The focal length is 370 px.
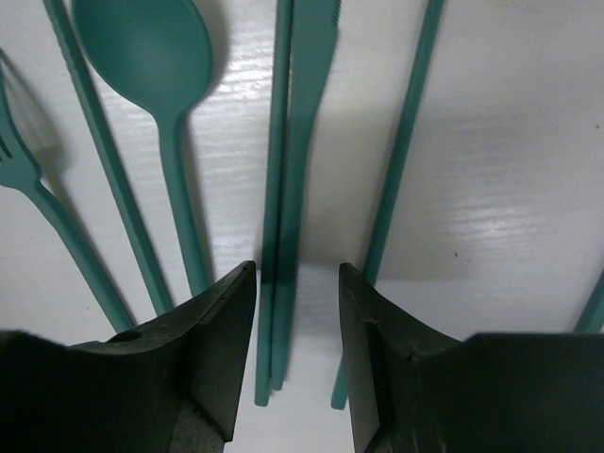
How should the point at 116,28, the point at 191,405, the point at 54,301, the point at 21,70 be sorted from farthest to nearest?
1. the point at 54,301
2. the point at 21,70
3. the point at 116,28
4. the point at 191,405

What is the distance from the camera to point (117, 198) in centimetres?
14.5

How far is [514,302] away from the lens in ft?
0.483

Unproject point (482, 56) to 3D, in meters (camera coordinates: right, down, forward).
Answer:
(0.053, -0.052, 0.113)

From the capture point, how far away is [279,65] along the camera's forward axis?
11.9cm

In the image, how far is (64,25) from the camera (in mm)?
121

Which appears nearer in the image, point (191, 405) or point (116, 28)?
point (191, 405)

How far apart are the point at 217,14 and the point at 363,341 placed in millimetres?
106

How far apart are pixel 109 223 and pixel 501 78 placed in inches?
6.09

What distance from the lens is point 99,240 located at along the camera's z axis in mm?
157

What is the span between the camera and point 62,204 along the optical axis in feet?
0.496

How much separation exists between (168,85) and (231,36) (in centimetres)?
2.6

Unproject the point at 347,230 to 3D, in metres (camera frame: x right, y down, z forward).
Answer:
(0.014, 0.003, 0.142)

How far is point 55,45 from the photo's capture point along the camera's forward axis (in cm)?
12.6

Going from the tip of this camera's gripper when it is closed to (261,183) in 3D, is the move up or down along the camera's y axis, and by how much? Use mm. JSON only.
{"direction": "up", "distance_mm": 34}

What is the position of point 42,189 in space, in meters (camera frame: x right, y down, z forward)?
(-0.104, -0.013, 0.142)

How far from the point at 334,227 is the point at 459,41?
0.074 metres

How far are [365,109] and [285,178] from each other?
3.7 cm

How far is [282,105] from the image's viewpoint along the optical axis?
125 mm

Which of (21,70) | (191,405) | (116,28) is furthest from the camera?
(21,70)

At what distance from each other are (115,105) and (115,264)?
0.069 meters

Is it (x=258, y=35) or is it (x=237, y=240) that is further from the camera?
(x=237, y=240)

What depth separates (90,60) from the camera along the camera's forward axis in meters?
0.117

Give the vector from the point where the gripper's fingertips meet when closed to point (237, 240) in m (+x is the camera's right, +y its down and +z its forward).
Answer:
(-0.023, -0.013, 0.000)

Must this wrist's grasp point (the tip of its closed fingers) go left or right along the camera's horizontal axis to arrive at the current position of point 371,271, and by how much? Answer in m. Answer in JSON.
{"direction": "right", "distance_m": 0.030}

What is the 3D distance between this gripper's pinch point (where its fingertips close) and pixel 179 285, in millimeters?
54

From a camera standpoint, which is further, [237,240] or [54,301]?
[54,301]
